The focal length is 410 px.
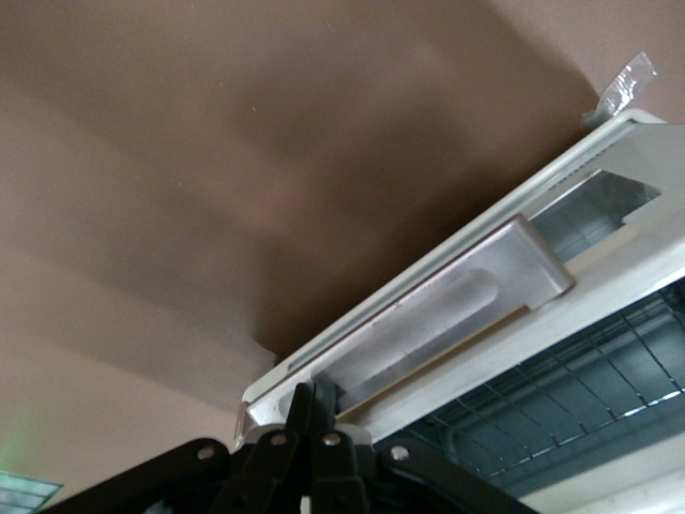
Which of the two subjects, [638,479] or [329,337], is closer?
[638,479]

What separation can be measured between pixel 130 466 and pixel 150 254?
336mm

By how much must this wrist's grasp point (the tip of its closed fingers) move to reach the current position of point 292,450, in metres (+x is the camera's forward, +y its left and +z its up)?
(-0.046, 0.005, 0.002)

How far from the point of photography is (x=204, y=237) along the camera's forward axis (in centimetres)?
29.6

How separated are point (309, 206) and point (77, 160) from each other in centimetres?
14.7

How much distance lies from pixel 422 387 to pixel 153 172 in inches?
8.24

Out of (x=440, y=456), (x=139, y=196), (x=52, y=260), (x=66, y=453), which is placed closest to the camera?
(x=440, y=456)

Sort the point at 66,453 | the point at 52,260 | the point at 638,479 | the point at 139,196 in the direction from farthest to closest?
1. the point at 66,453
2. the point at 52,260
3. the point at 139,196
4. the point at 638,479

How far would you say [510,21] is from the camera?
0.751 ft

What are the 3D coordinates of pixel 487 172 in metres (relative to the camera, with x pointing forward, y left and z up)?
(0.288, -0.098, 0.059)

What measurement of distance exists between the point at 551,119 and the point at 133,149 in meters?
0.266

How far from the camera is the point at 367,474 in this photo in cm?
8.5

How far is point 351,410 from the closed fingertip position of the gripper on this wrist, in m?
0.110

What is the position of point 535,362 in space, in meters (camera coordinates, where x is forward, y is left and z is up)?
(0.326, -0.150, -0.083)

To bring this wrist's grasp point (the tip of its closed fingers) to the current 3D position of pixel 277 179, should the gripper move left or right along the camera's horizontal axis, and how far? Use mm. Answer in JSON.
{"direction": "left", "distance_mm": 36}

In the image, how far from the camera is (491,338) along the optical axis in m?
0.207

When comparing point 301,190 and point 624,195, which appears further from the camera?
point 301,190

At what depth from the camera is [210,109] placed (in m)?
0.241

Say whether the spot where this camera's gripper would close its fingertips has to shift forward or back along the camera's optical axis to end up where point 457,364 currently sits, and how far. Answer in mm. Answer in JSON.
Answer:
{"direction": "forward", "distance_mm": 59}

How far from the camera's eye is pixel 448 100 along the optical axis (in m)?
0.253

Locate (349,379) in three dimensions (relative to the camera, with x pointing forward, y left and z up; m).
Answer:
(0.276, -0.001, -0.082)

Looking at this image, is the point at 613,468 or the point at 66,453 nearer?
the point at 613,468

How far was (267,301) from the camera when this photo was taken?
0.343 meters

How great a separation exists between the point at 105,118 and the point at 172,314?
16.4cm

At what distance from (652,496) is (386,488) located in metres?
0.106

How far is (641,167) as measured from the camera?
211 mm

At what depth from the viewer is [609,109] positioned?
266 mm
